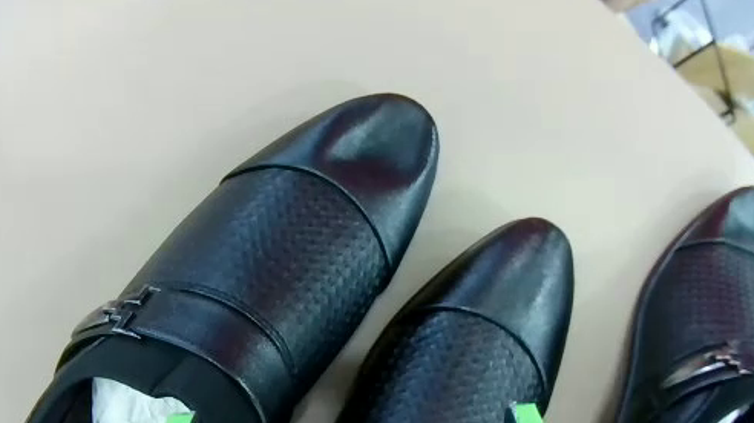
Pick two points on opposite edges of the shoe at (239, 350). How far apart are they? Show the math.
Physical size ≈ 7.6 cm
Edge pixels: (136, 276), (301, 396)
Size in pixels = √((301 - 136)² + (396 - 276)²) = 204 px
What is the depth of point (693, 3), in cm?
128.1
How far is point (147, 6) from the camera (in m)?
0.269
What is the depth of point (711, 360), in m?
0.216
